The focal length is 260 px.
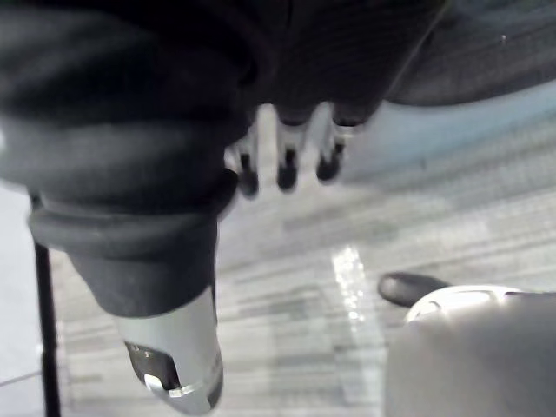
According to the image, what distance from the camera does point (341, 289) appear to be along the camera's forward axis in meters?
0.563

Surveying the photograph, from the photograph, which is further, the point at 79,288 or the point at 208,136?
the point at 79,288

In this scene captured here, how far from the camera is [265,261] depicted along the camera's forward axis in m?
0.639

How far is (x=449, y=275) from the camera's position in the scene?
1.614ft

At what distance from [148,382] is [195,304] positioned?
3.2 centimetres

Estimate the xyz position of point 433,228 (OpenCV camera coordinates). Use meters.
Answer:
(0.309, 0.021, 0.503)

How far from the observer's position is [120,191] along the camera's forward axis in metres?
0.047

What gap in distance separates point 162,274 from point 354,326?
56.9cm

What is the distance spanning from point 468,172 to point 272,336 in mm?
531

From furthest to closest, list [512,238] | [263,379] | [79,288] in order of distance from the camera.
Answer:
[79,288], [263,379], [512,238]

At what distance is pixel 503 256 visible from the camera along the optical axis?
1.524ft

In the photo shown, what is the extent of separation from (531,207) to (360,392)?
0.469m

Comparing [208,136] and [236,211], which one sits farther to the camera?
[236,211]

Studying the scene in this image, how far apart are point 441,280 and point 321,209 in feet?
0.879

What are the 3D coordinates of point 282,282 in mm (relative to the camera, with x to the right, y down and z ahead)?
(26, 154, 617)

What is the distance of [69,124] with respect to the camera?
0.040m

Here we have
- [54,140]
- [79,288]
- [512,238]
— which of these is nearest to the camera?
[54,140]

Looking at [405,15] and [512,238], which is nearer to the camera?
[405,15]

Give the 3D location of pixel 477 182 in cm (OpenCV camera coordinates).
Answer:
(37.6, -6.3, 48.1)

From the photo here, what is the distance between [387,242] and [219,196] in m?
0.536

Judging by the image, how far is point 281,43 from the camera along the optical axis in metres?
0.052

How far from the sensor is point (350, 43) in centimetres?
5.9

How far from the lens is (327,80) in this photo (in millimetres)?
68
